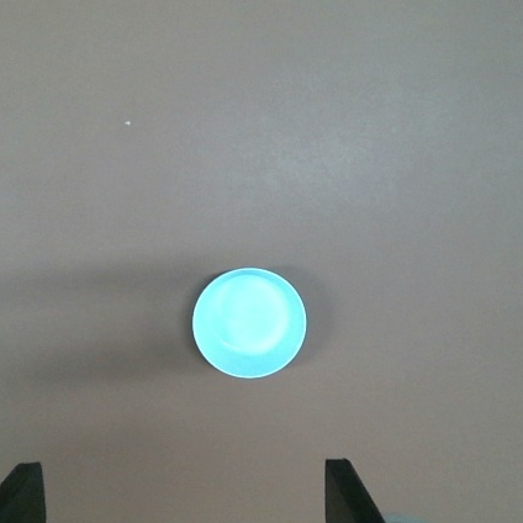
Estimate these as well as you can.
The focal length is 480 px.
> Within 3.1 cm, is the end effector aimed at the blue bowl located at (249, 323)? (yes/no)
No
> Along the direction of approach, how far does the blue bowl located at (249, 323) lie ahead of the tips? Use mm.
Around 386 mm
